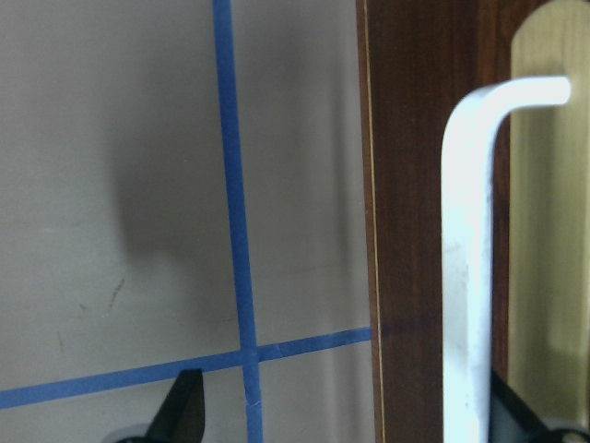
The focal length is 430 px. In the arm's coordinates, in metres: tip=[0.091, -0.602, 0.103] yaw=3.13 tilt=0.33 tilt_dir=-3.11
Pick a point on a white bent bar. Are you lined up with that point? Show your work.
White bent bar: at (474, 122)
Going straight down, the gripper lands at: (263, 302)
Error right in the image ≈ 0.026 m
Error up in the image ≈ 0.088 m
Image right, in the arm's axes = (cos(yaw), sin(yaw)) = (cos(3.13), sin(3.13)) = (-1.000, 0.012)
Image up, in the arm's axes = (-sin(yaw), cos(yaw)) = (-0.012, -1.000)
Move = error right × image right + error up × image up = 0.026 × (-1.000, 0.012) + 0.088 × (-0.012, -1.000) = (-0.027, -0.088) m
Target = tip + move = (0.091, -0.602) + (-0.027, -0.088) = (0.064, -0.690) m
Length of the move = √((-0.027)² + (-0.088)²) = 0.092 m
Lined up (within 0.02 m)? 0.092 ≥ 0.02, so no
